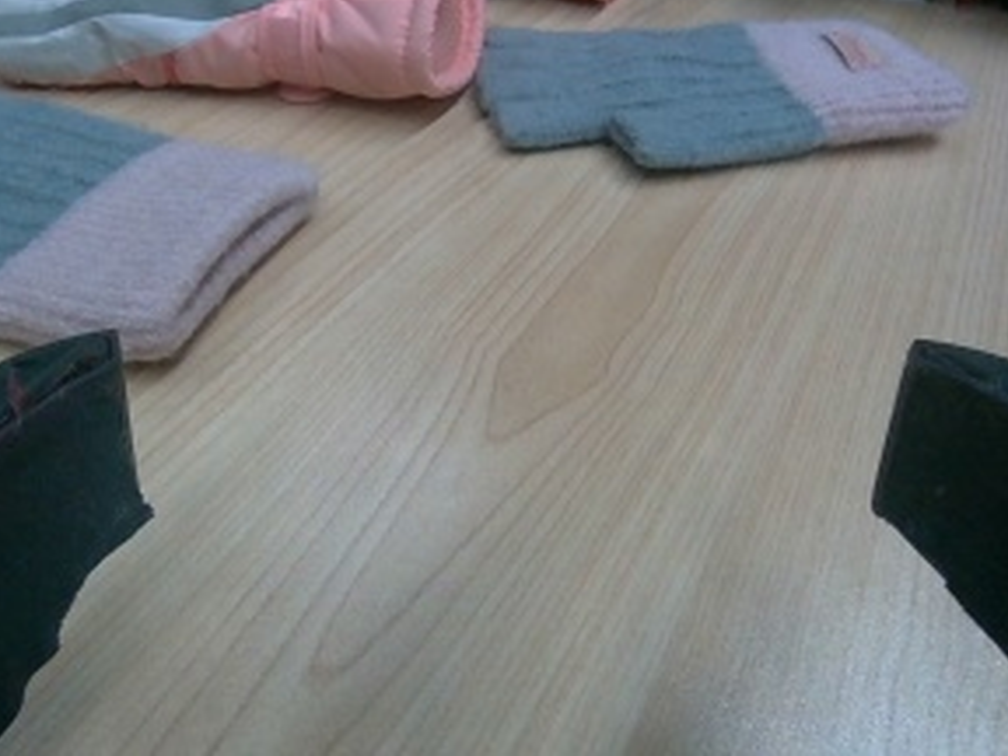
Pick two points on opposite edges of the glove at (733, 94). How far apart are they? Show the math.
Physical size ≈ 15.7 cm
Edge pixels: (481, 101), (964, 89)
Apparent size = √((964 - 481)² + (101 - 89)²) = 483 px
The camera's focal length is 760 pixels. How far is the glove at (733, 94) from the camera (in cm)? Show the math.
Distance = focal length × physical size / apparent size = 760 × 15.7 / 483 = 24.7 cm
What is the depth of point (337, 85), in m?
0.262
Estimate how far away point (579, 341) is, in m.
0.182
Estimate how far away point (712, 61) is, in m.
0.272
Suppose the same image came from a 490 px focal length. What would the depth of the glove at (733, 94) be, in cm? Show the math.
Distance = focal length × physical size / apparent size = 490 × 15.7 / 483 = 15.9 cm
